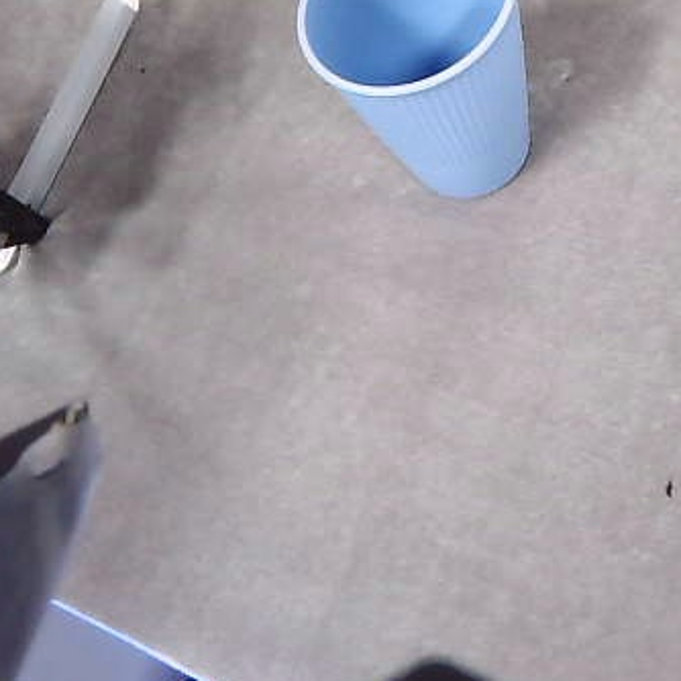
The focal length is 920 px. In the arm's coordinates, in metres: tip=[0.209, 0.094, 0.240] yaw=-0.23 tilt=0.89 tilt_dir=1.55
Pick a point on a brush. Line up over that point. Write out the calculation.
Brush: pixel (90, 88)
Going straight down, the gripper lands at: (569, 623)
Error right in the image ~ -0.223 m
Error up in the image ~ 0.254 m
Image right, in the arm's axes = (cos(yaw), sin(yaw)) = (cos(-0.23), sin(-0.23)) = (0.974, -0.228)
Image up, in the arm's axes = (-sin(yaw), cos(yaw)) = (0.228, 0.974)
Move = error right * image right + error up * image up = -0.223 * (0.974, -0.228) + 0.254 * (0.228, 0.974) = (-0.159, 0.298) m
New position = tip + move = (0.209, 0.094) + (-0.159, 0.298) = (0.050, 0.392) m
Length of the move = sqrt((-0.159)**2 + 0.298**2) = 0.338 m
Already lined up (within 0.02 m)? 0.338 >= 0.02, so no
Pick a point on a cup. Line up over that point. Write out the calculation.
Cup: pixel (418, 51)
Going straight down, the gripper lands at: (569, 623)
Error right in the image ~ -0.043 m
Error up in the image ~ 0.219 m
Image right, in the arm's axes = (cos(yaw), sin(yaw)) = (cos(-0.23), sin(-0.23)) = (0.974, -0.228)
Image up, in the arm's axes = (-sin(yaw), cos(yaw)) = (0.228, 0.974)
Move = error right * image right + error up * image up = -0.043 * (0.974, -0.228) + 0.219 * (0.228, 0.974) = (0.008, 0.223) m
New position = tip + move = (0.209, 0.094) + (0.008, 0.223) = (0.217, 0.317) m
Length of the move = sqrt(0.008**2 + 0.223**2) = 0.223 m
Already lined up (within 0.02 m)? 0.223 >= 0.02, so no
